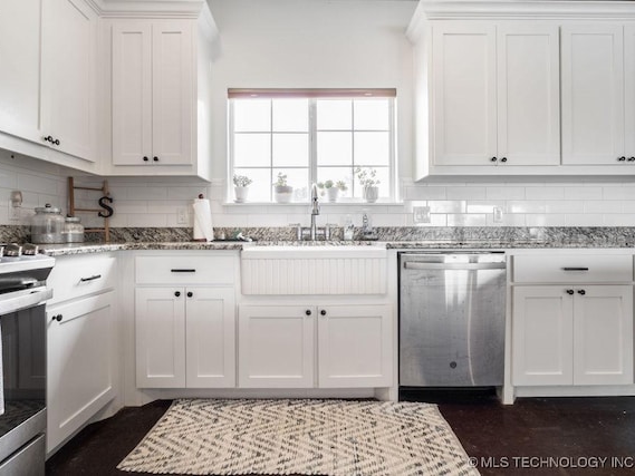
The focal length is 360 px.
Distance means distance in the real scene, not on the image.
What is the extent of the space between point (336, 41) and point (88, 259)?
7.33ft

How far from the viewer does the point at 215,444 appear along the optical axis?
1.67 m

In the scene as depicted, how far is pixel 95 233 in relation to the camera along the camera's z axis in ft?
8.41

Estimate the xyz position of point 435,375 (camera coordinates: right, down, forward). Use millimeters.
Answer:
(673, 783, 2049)

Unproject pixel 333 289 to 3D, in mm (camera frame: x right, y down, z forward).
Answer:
(87, 290, 2025)

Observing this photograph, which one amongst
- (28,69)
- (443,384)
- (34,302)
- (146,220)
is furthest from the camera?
(146,220)

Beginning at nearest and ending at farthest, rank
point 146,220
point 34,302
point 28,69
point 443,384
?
point 34,302 < point 28,69 < point 443,384 < point 146,220

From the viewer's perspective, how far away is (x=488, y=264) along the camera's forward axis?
204cm

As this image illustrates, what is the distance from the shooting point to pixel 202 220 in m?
2.48

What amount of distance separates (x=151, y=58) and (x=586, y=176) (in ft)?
10.1

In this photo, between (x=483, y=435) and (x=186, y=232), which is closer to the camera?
(x=483, y=435)

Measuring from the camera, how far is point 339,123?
2785mm

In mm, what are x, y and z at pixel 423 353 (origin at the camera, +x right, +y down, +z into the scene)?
(602, 661, 2044)

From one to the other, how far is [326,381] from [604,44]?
2768mm

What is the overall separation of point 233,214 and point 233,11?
1.52m

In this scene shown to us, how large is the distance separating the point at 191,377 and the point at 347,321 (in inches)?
36.9

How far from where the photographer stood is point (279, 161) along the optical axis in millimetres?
2782

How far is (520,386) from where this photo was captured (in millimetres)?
2098

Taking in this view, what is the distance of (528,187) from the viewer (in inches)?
105

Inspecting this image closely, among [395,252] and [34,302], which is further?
[395,252]

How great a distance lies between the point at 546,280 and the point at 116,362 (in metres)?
2.48

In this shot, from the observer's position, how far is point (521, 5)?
2.29 m

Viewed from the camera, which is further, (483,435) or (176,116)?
(176,116)
